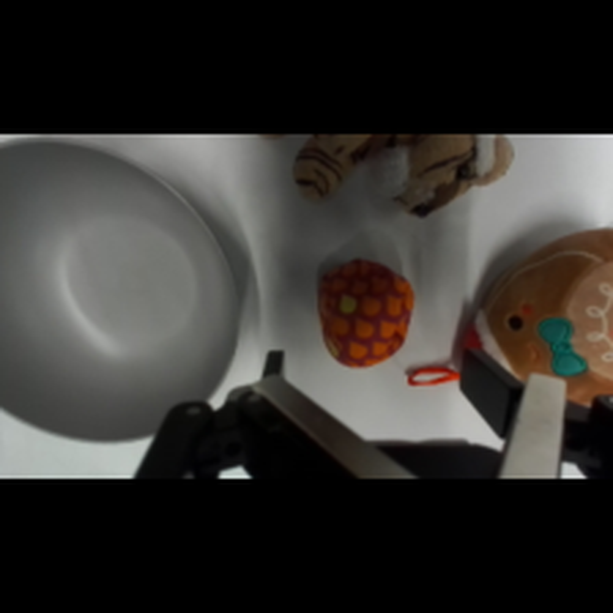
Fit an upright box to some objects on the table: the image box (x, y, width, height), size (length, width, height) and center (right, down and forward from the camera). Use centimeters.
- orange patterned beanbag: [320, 260, 93, 109], [6.1, 5.4, 5.7], [3.7, 0.1, 22.0] cm

